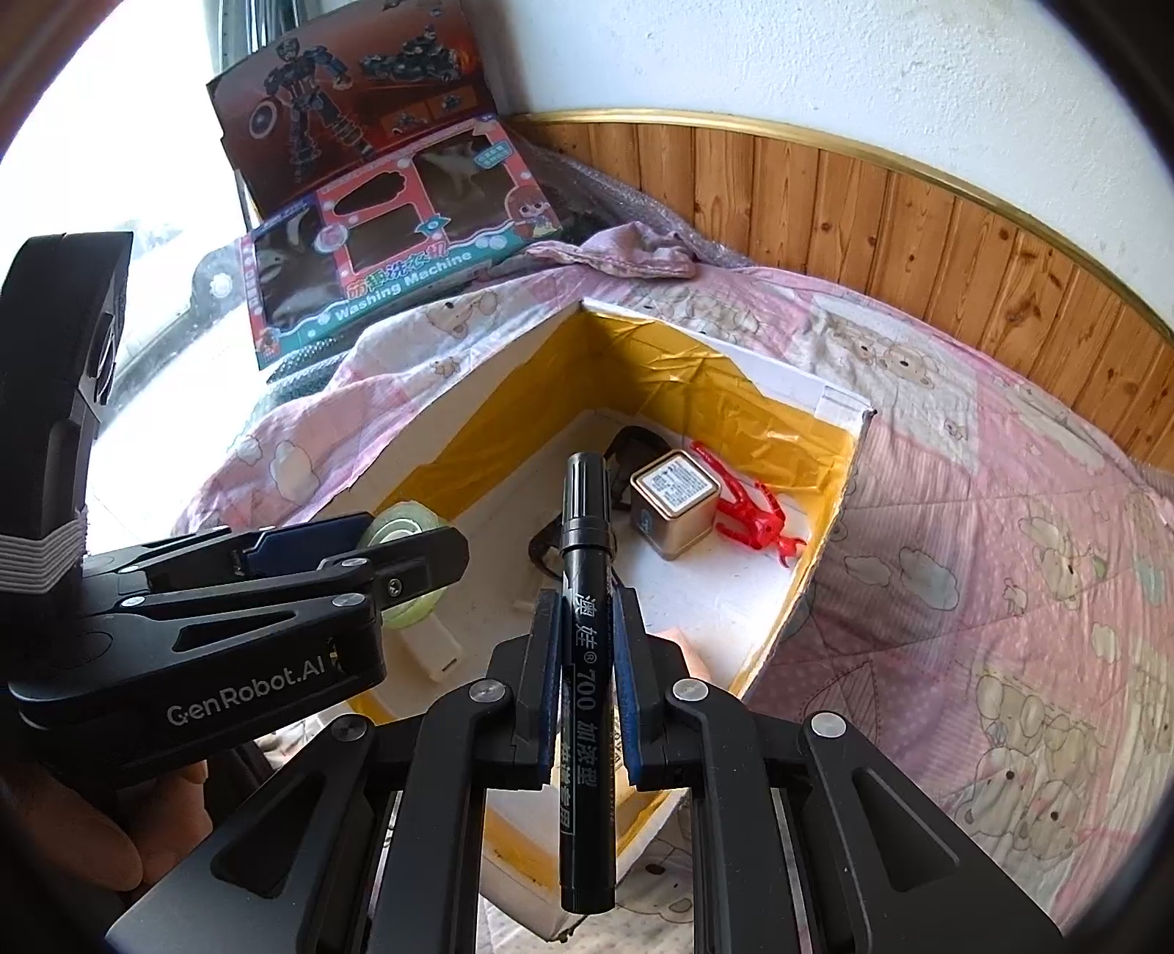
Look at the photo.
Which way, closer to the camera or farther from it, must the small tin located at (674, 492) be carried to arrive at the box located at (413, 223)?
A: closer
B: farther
B: farther
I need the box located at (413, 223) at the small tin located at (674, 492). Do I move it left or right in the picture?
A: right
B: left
A: right
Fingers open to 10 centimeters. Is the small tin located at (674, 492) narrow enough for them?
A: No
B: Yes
B: Yes
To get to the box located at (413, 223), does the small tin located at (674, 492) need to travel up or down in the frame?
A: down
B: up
B: up
